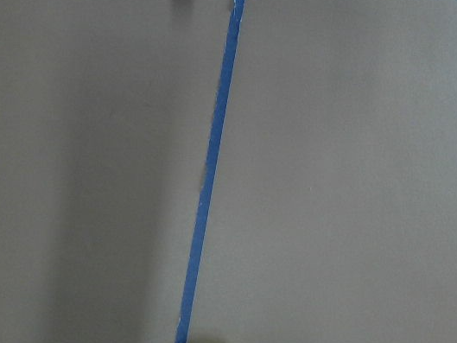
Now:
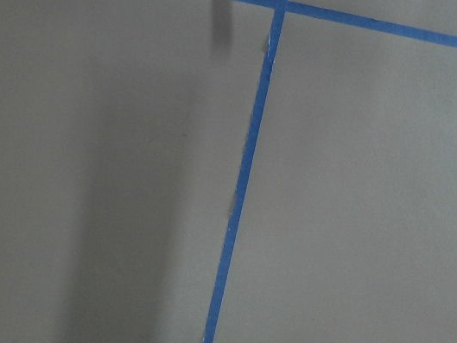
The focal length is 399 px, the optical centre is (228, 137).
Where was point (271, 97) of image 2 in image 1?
[240, 60]
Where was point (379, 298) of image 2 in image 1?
[363, 268]
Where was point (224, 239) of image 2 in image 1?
[196, 215]
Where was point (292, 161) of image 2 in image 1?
[265, 129]
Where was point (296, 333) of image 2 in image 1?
[277, 309]
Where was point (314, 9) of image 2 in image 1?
out of view
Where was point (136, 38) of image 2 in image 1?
[90, 2]
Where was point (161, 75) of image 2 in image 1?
[119, 42]
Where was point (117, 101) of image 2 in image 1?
[74, 72]
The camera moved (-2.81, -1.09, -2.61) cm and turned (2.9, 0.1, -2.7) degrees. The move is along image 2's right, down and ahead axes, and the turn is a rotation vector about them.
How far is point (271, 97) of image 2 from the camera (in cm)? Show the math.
In image 1: (240, 60)
Lens distortion: small
Corrected for the turn = (240, 60) rotated by (-2.9, -0.1, 2.7) degrees = (242, 81)
Parallax in x = 242 - 271 = -29 px
Pixels from centre = 242 - 228 = 14 px
Depth = (focal length * move right - pixels from centre * move ahead) / parallax = (399 * (-2.81) - 14 * (-2.61)) / (-29) = (-1121.19 - (-36.54)) / (-29) = -1084.65 / (-29) = 37.4 cm
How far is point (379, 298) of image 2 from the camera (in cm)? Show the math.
In image 1: (363, 268)
Lens distortion: small
Corrected for the turn = (363, 268) rotated by (-2.9, -0.1, 2.7) degrees = (358, 297)
Parallax in x = 358 - 379 = -21 px
Pixels from centre = 358 - 228 = 130 px
Depth = (focal length * move right - pixels from centre * move ahead) / parallax = (399 * (-2.81) - 130 * (-2.61)) / (-21) = (-1121.19 - (-339.3)) / (-21) = -781.89 / (-21) = 37.2 cm
